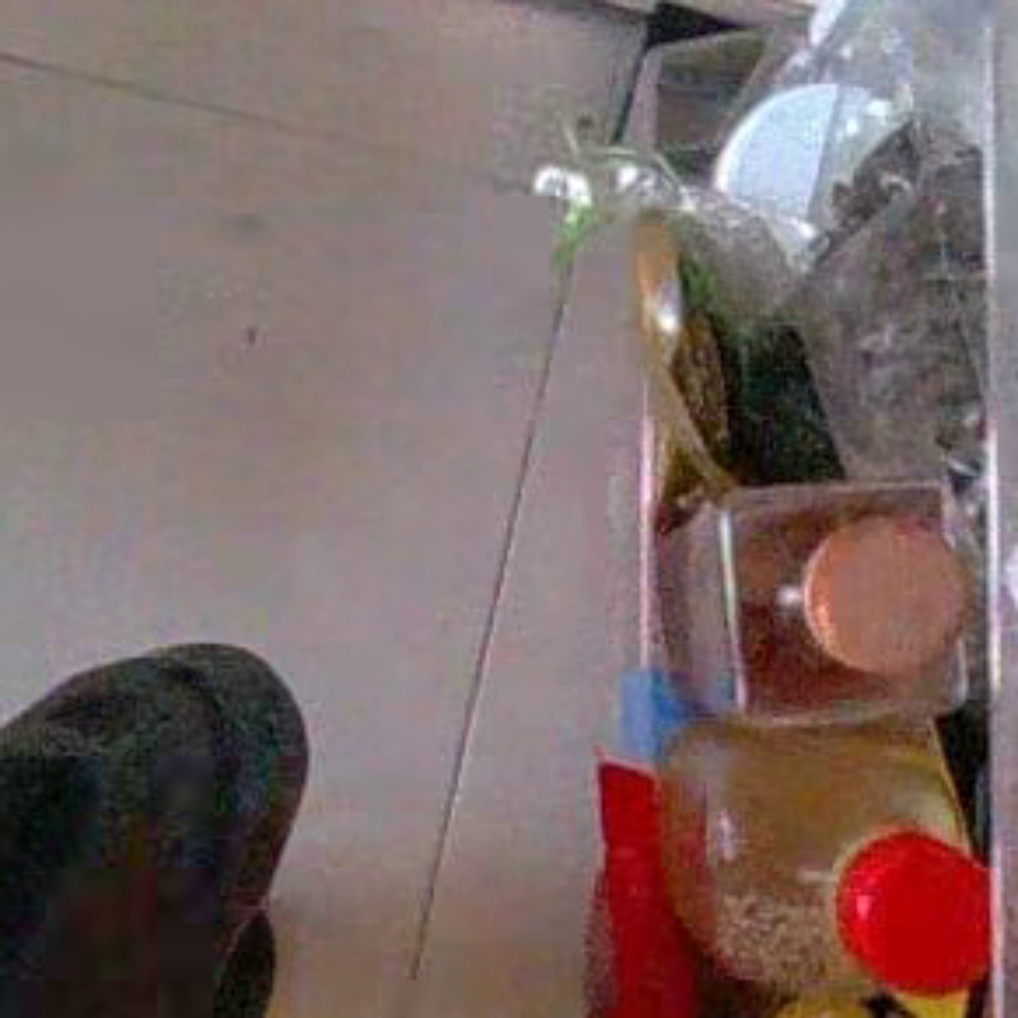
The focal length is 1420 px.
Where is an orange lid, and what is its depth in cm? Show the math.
Location: (911, 893)
Opposite edges: (913, 830), (913, 991)
Span in pixels = 991 - 830 = 161 px
True span ≈ 3.9 cm
Depth = focal length × true span / span in pixels = 1420 × 3.9 / 161 = 34.4 cm
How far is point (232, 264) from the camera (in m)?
0.649
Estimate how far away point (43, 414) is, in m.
0.637
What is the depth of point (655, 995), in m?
0.401
